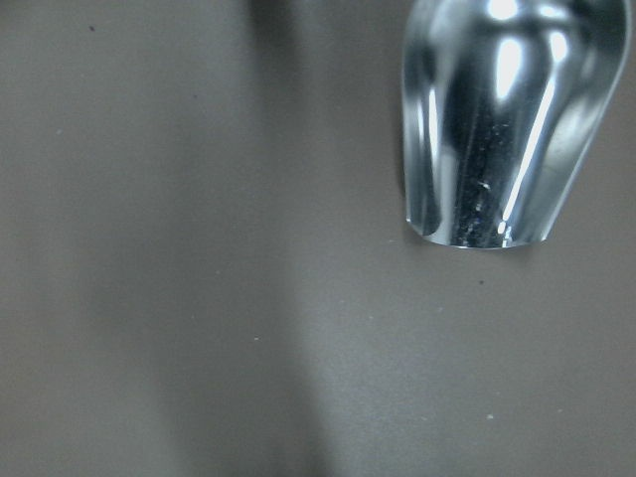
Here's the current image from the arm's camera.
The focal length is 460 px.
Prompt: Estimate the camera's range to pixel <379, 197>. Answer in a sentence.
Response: The camera is 253mm from pixel <379, 197>.

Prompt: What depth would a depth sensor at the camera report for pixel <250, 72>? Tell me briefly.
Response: Looks like 248mm.

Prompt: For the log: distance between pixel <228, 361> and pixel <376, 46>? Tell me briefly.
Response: Around 194mm.

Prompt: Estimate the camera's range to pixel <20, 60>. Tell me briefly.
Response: Close to 251mm.

